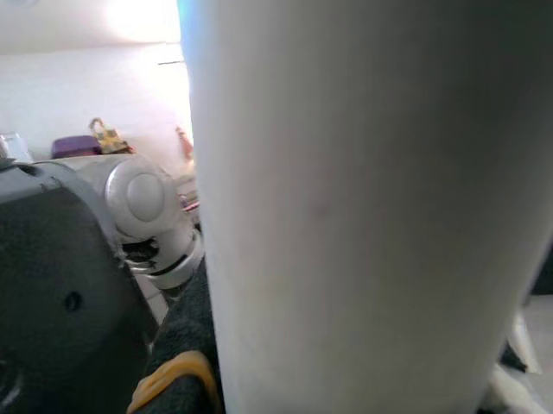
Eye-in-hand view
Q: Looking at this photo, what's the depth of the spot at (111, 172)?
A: The camera is 10.3 inches from the spot at (111, 172).
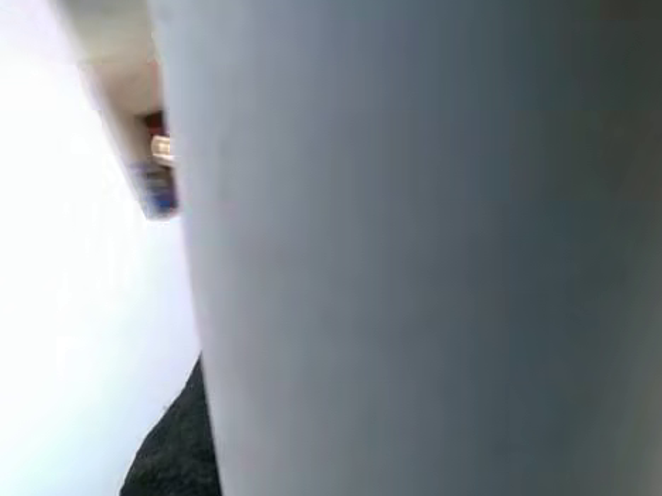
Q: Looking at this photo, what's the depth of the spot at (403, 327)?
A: The camera is 2.0 inches from the spot at (403, 327).
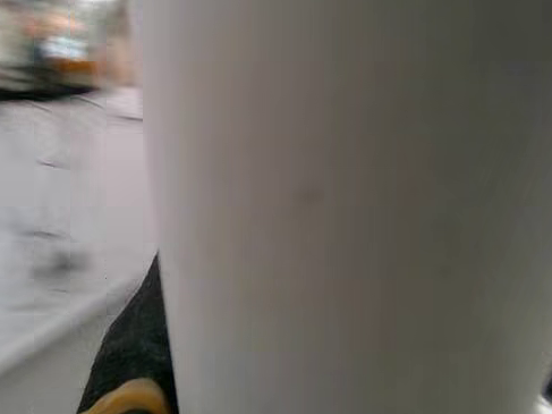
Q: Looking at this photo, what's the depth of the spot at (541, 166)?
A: The camera is 1.8 inches from the spot at (541, 166).
